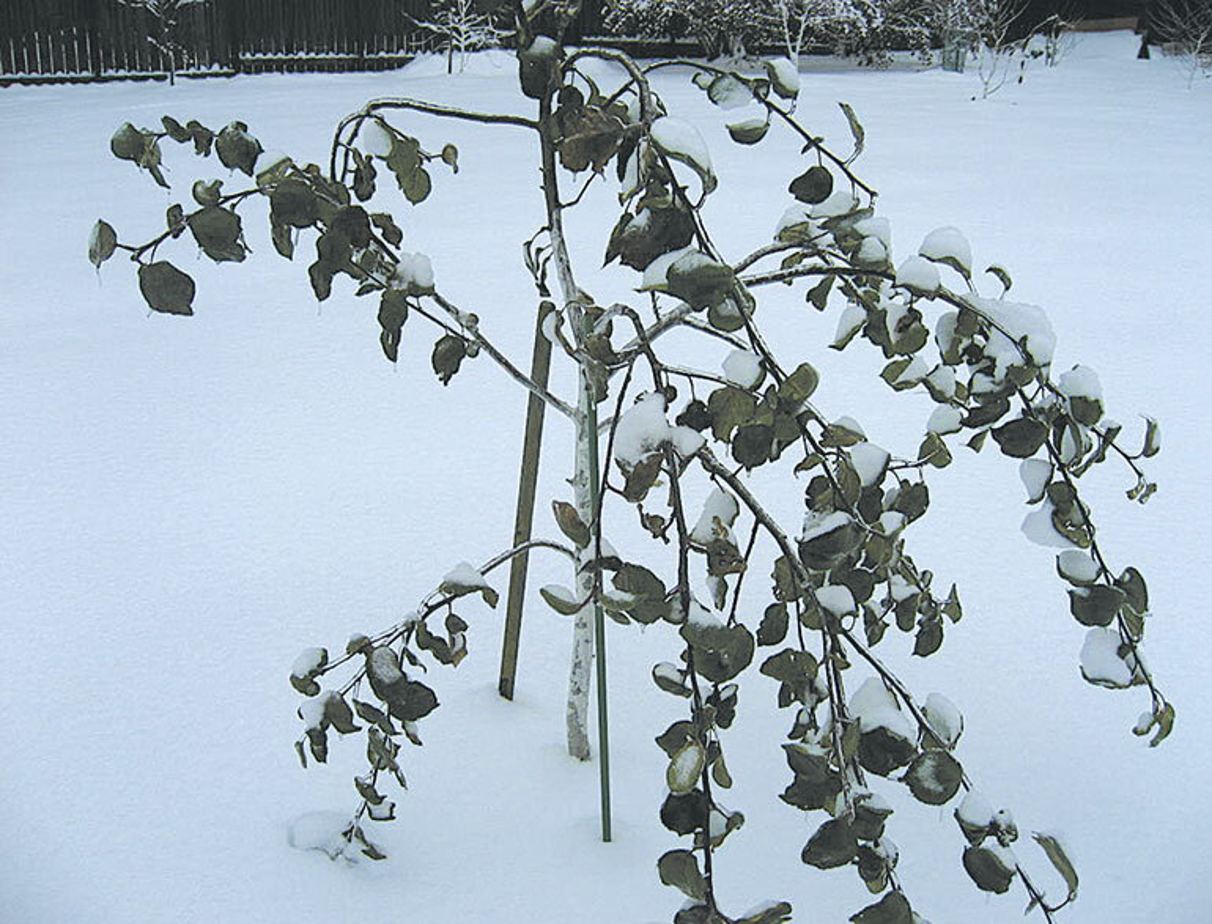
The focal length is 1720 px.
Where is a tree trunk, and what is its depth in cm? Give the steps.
Pixel: (581, 439)
Endpoints: (548, 95), (586, 756)
Size in pixels = √((586 − 548)² + (756 − 95)²) = 662 px
Real size ≈ 156.5 cm
Distance = focal length × real size ÷ size in pixels = 1720 × 156.5 ÷ 662 = 406.6 cm
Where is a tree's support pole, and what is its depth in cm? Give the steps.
Pixel: (598, 644)
Endpoints: (586, 383), (605, 842)
Size in pixels = √((605 − 586)² + (842 − 383)²) = 459 px
Real size ≈ 101.7 cm
Distance = focal length × real size ÷ size in pixels = 1720 × 101.7 ÷ 459 = 381.1 cm
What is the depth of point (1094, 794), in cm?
420.3
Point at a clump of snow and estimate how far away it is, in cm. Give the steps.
Pixel: (1017, 331)
Endpoints: (965, 295), (1050, 358)
Size in pixels = √((1050 − 965)² + (358 − 295)²) = 106 px
Real size ≈ 20.2 cm
Distance = focal length × real size ÷ size in pixels = 1720 × 20.2 ÷ 106 = 327.8 cm
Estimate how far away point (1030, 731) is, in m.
4.45
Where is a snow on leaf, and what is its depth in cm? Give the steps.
Pixel: (683, 147)
Endpoints: (658, 118), (715, 186)
Size in pixels = √((715 − 658)² + (186 − 118)²) = 89 px
Real size ≈ 14.9 cm
Distance = focal length × real size ÷ size in pixels = 1720 × 14.9 ÷ 89 = 288.0 cm
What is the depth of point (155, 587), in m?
5.08
